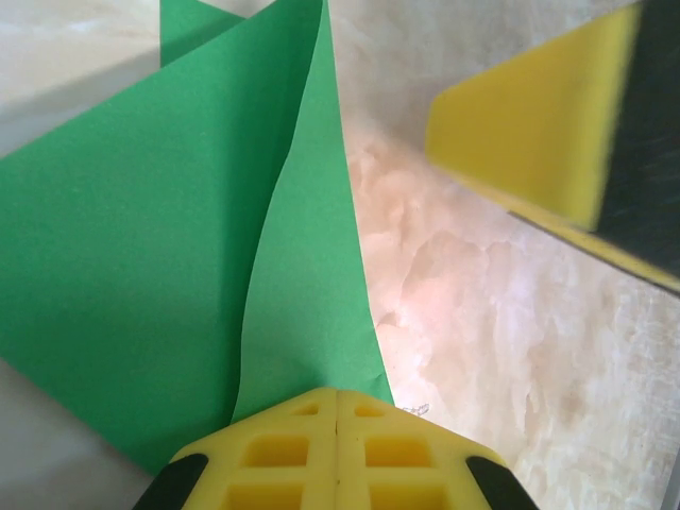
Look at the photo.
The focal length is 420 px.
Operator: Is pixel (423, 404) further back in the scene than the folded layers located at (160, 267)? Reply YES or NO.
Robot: YES
